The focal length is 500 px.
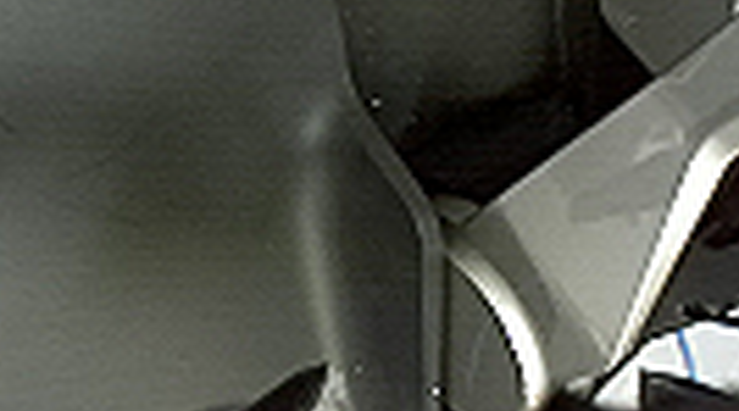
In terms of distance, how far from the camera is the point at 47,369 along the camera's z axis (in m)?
0.170

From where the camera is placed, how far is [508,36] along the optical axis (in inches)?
11.64

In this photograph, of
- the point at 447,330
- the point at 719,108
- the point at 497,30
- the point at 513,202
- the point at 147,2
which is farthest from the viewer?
the point at 497,30

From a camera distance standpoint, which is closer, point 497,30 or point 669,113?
point 669,113

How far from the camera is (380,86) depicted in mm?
250

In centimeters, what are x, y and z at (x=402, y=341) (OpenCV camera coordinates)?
(1.6, 6.2, 22.9)

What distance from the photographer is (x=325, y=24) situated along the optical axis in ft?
0.638

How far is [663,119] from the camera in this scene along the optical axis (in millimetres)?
143

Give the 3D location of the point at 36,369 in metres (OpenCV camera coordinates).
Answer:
(-0.109, 0.054, 0.168)

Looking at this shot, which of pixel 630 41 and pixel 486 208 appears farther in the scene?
pixel 630 41

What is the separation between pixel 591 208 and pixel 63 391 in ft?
0.630

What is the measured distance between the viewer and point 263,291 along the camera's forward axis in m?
0.210

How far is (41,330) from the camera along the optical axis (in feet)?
0.545

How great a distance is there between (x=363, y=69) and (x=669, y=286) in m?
0.163

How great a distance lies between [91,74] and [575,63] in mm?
282

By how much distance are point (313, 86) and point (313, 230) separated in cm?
6.0

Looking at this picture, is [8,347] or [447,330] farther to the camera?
[447,330]

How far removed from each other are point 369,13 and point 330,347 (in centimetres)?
16.0

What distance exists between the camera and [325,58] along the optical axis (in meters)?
0.198

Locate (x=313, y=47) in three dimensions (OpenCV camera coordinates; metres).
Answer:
(-0.021, -0.062, 0.195)

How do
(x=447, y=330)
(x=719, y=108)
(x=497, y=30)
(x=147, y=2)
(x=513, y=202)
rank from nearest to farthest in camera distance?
(x=719, y=108) < (x=147, y=2) < (x=513, y=202) < (x=447, y=330) < (x=497, y=30)

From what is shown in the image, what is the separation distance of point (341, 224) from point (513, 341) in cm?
8.5

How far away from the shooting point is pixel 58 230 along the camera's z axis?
0.161m
